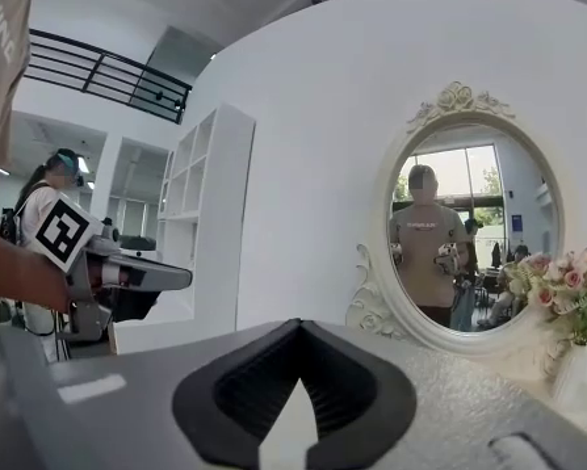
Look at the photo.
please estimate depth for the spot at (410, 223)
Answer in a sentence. The z-distance from the camera to the spot at (410, 223) is 19.3 in.
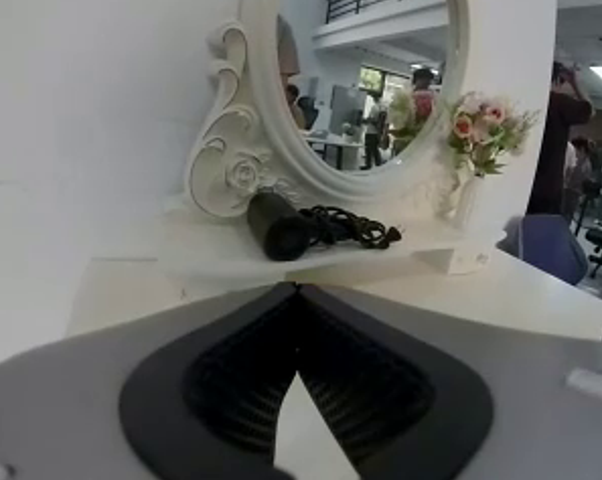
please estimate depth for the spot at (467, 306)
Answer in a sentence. The z-distance from the camera to the spot at (467, 306) is 22.0 in.
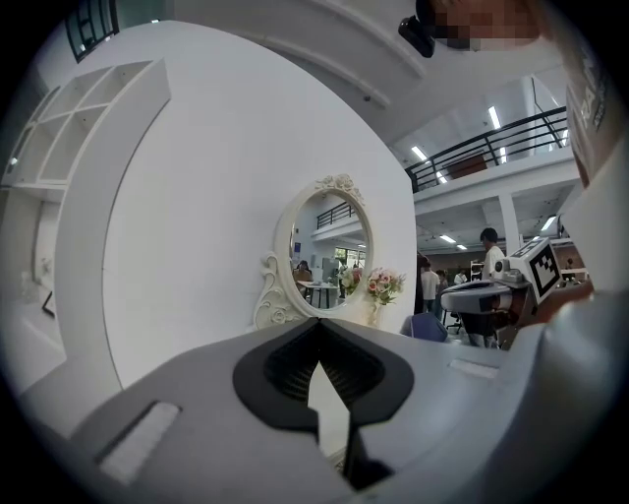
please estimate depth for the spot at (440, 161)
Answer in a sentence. The z-distance from the camera to the spot at (440, 161) is 93.6 in.
